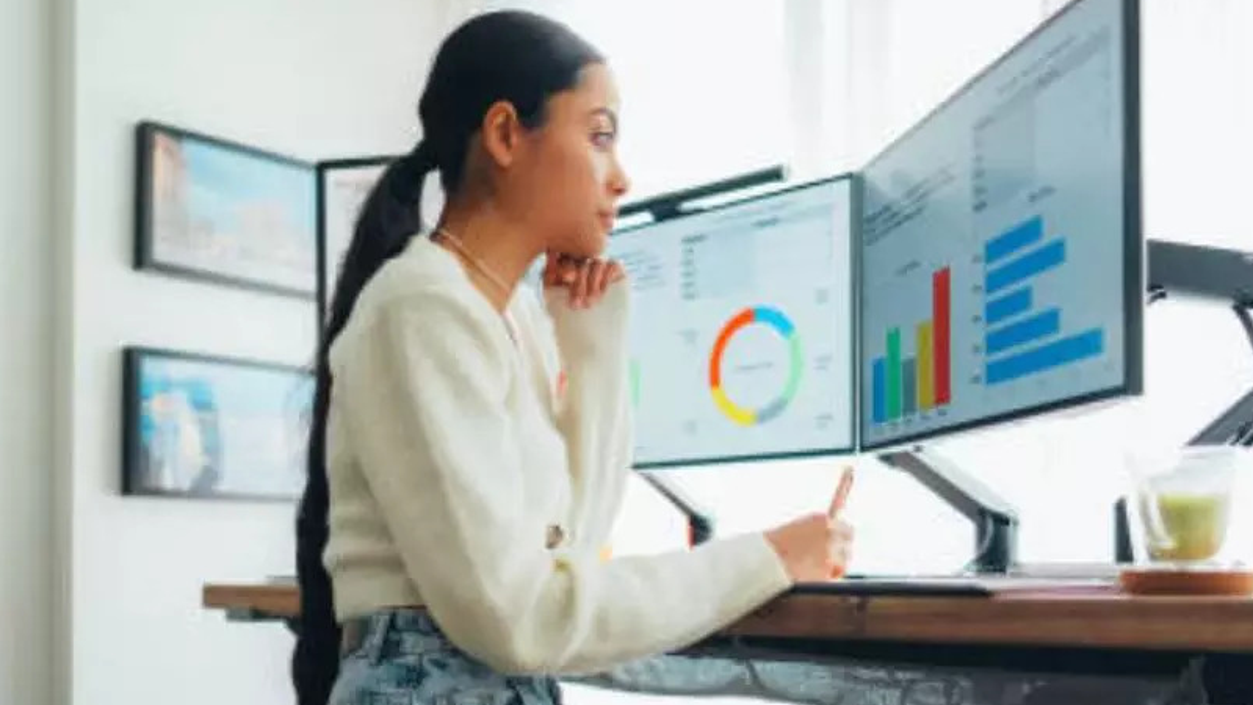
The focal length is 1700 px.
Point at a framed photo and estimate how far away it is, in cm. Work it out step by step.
Pixel: (212, 425)
Opposite edges: (122, 412), (309, 439)
Span in the image = √((309 - 122)² + (439 - 412)²) = 189 px
True span ≈ 31.9 cm
Distance from the camera = focal length × true span / span in the image = 1700 × 31.9 / 189 = 286.9 cm
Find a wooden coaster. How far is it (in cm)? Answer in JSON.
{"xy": [1192, 582], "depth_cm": 129.9}
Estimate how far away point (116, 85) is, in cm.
278.3
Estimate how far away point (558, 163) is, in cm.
154.9
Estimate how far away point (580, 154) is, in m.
1.556
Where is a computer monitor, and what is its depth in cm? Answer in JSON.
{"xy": [1009, 234], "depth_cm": 170.7}
